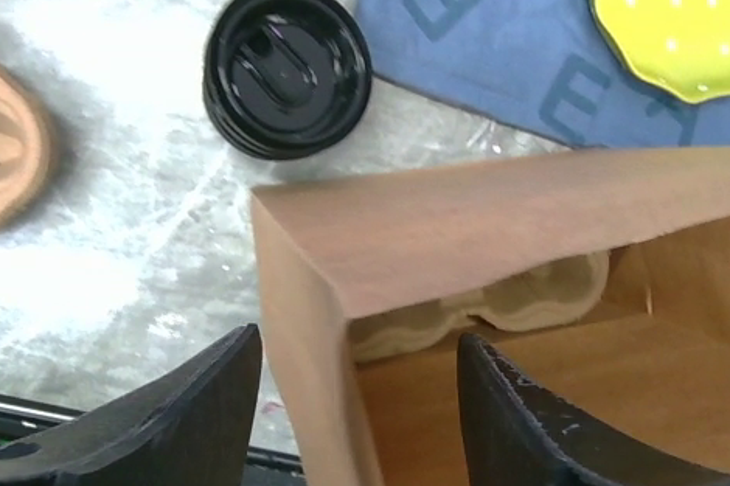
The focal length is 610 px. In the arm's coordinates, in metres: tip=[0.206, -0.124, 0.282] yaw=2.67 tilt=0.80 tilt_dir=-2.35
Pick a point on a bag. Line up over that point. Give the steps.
Bag: pixel (727, 347)
Spot straight below the gripper: (255, 247)
Gap right in the picture ≈ 0.255 m
Gap up in the picture ≈ -0.049 m
Picture right, in the arm's axes = (cos(yaw), sin(yaw)) = (cos(2.67), sin(2.67)) = (-0.891, 0.454)
Picture up, in the arm's axes = (-sin(yaw), cos(yaw)) = (-0.454, -0.891)
Move = gap right * picture right + gap up * picture up = 0.255 * (-0.891, 0.454) + (-0.049) * (-0.454, -0.891) = (-0.205, 0.159) m
Goal = tip + move = (0.206, -0.124) + (-0.205, 0.159) = (0.001, 0.035) m
Length of the move = sqrt((-0.205)^2 + 0.159^2) = 0.259 m
Already lined up (within 0.02 m)? 0.259 >= 0.02, so no
